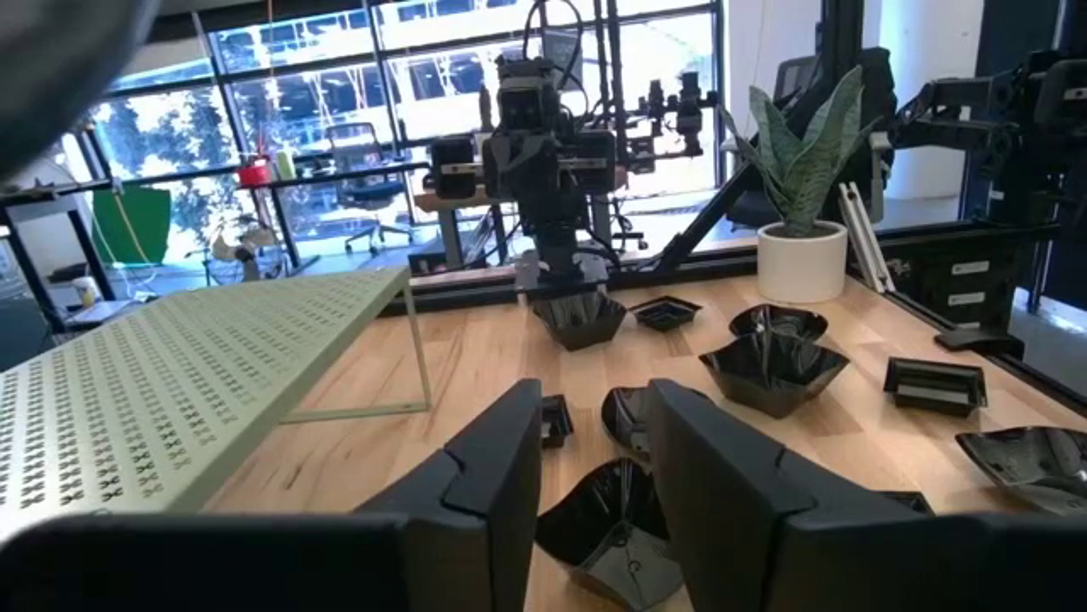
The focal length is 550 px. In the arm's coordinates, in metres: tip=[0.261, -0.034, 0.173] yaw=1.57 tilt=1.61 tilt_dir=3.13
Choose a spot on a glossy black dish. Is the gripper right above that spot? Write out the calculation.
Glossy black dish: pixel (1031, 458)
Where the gripper would land: below the image
Gap right in the image ~ 0.255 m
Gap up in the image ~ 0.185 m
Image right, in the arm's axes = (cos(yaw), sin(yaw)) = (cos(1.57), sin(1.57)) = (0.001, 1.000)
Image up, in the arm's axes = (-sin(yaw), cos(yaw)) = (-1.000, 0.001)
Move = gap right * image right + gap up * image up = 0.255 * (0.001, 1.000) + 0.185 * (-1.000, 0.001) = (-0.185, 0.255) m
New position = tip + move = (0.261, -0.034) + (-0.185, 0.255) = (0.076, 0.221) m
Distance to move = sqrt((-0.185)**2 + 0.255**2) = 0.315 m
Lined up (within 0.02 m)? 0.315 >= 0.02, so no
